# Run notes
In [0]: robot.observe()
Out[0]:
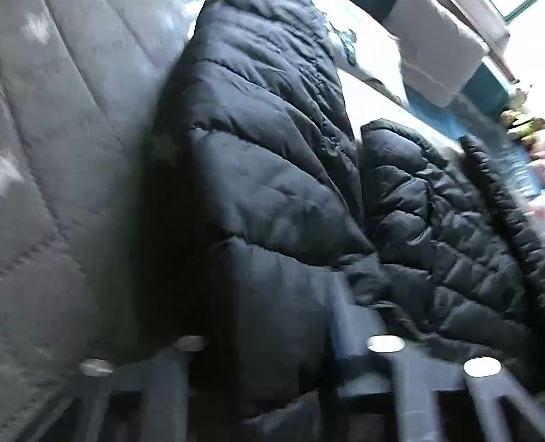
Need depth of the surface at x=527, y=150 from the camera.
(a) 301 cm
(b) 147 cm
(b)
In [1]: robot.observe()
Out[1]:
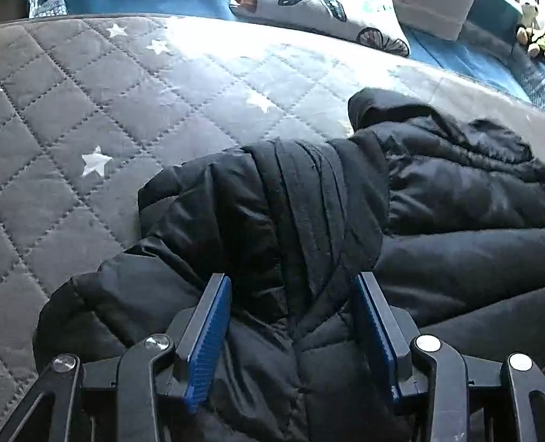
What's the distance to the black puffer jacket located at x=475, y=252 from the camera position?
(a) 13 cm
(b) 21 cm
(a)
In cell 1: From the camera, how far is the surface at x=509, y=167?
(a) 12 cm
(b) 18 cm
(b)
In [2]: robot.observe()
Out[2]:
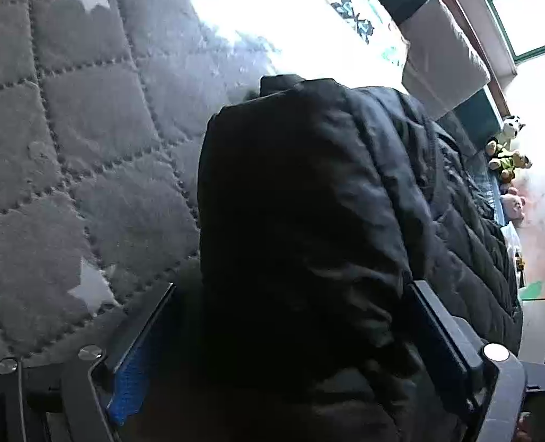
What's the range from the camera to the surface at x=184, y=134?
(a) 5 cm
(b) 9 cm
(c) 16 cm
(c)
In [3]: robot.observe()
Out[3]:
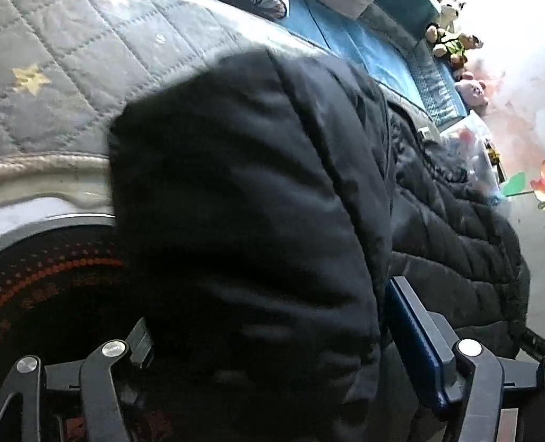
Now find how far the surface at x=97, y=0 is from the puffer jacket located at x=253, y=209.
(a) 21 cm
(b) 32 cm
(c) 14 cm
(a)
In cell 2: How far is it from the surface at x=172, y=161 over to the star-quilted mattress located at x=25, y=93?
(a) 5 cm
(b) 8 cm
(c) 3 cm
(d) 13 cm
(b)
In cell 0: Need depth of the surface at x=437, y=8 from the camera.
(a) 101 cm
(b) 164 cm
(a)
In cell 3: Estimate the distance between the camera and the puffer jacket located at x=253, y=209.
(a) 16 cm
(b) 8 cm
(b)
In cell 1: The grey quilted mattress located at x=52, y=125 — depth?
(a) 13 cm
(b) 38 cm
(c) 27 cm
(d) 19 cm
(d)
